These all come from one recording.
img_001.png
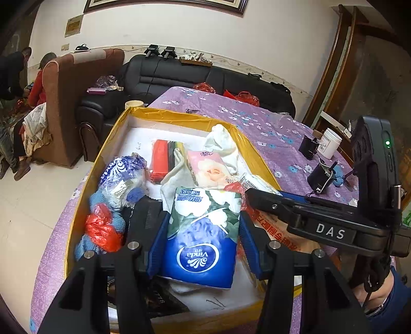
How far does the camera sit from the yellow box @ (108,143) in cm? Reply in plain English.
Roughly 16.9 centimetres.
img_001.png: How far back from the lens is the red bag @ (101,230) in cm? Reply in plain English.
It's roughly 10.0 centimetres from the lens.
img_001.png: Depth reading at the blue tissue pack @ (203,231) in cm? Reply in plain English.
Close to 10.0 centimetres.
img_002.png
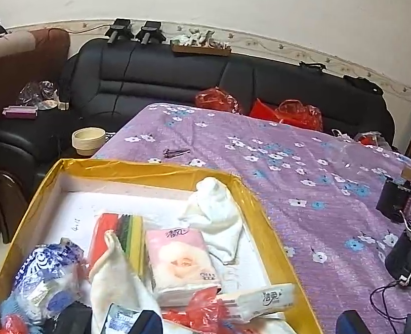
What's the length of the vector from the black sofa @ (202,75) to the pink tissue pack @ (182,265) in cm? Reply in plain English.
The distance is about 138.9 centimetres.
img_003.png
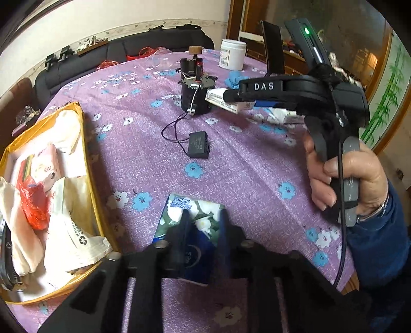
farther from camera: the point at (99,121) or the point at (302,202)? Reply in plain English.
I think the point at (99,121).
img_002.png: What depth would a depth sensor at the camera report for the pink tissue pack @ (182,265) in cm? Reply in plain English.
I'd estimate 23.6 centimetres.
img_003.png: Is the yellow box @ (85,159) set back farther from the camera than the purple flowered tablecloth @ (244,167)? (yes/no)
no
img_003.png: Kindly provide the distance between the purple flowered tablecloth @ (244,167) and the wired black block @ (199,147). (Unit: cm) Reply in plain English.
6.2 centimetres or so.
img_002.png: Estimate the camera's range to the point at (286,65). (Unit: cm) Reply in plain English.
162.0 centimetres from the camera.
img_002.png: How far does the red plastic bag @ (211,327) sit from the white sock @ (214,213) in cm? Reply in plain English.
~17.2 centimetres
